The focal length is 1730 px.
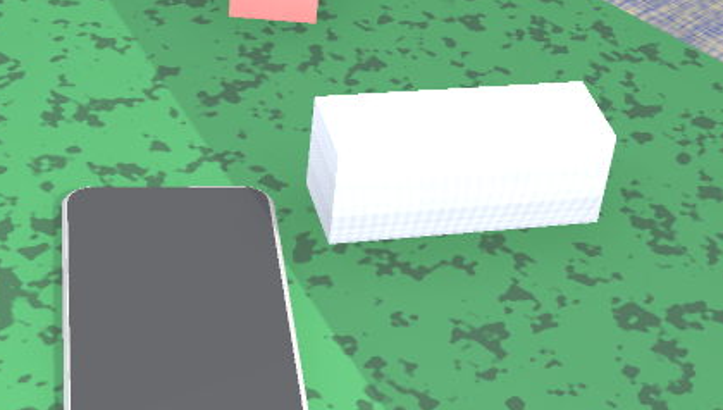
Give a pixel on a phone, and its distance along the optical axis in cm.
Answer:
(181, 359), 56.8 cm

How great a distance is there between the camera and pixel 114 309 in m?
0.584

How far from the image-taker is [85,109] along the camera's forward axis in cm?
69.0

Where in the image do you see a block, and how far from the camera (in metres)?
(457,161), 0.628 metres

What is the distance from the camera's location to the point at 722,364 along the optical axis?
60.5 cm

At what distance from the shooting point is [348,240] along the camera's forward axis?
0.638m

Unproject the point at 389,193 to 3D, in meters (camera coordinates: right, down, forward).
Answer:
(0.010, -0.004, 0.630)

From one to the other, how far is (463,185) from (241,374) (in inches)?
4.81

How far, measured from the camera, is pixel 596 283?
634 mm

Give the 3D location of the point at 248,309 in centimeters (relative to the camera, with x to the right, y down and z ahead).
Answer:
(-3.8, 3.6, 59.1)

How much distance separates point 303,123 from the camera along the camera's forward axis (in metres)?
0.698

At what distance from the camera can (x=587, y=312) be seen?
24.43 inches

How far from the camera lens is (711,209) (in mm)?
679
